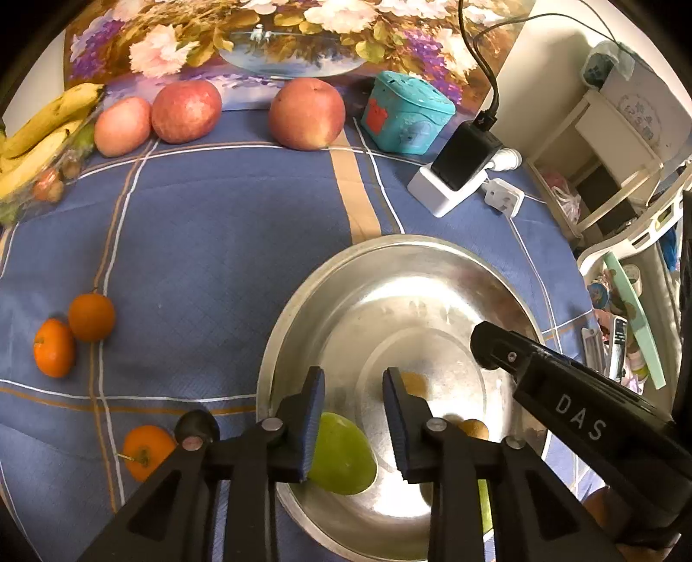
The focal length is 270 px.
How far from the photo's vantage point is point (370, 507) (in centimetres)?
13.4

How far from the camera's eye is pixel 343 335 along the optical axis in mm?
173

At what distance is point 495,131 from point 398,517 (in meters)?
0.622

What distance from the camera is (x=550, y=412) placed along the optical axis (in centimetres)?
5.4

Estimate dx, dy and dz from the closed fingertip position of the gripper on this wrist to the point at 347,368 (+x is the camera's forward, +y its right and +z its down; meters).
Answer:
(0.037, -0.001, 0.007)

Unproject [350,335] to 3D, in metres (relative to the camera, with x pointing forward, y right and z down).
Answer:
(0.175, 0.000, 0.021)

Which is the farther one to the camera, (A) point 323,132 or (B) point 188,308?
(A) point 323,132

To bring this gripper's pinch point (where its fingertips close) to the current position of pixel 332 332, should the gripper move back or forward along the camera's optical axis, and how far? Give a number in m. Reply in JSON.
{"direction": "forward", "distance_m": 0.039}

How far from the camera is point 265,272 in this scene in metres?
0.172

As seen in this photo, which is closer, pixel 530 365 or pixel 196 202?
pixel 530 365

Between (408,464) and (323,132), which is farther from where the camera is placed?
(323,132)

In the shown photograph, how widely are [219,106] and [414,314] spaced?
10.84 inches

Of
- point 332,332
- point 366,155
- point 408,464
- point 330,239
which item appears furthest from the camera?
point 366,155

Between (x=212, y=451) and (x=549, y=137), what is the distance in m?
0.719

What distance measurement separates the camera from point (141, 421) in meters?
0.113

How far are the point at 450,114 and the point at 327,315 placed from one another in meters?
0.258

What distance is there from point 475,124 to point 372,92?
5.28 inches

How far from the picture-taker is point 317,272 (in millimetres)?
151

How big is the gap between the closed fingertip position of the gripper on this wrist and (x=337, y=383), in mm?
36

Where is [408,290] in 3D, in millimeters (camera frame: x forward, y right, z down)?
(199, 44, -10)

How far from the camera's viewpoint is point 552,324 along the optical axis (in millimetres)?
253

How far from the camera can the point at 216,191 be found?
184 mm

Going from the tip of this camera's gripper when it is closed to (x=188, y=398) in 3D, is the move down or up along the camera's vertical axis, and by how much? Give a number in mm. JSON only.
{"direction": "down", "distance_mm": 22}

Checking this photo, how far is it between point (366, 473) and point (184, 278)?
6.46 inches

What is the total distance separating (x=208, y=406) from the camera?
0.133 metres

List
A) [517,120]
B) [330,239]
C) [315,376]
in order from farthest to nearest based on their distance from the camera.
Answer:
[517,120]
[330,239]
[315,376]

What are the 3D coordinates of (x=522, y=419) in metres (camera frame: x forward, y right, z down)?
(0.183, 0.153, 0.103)
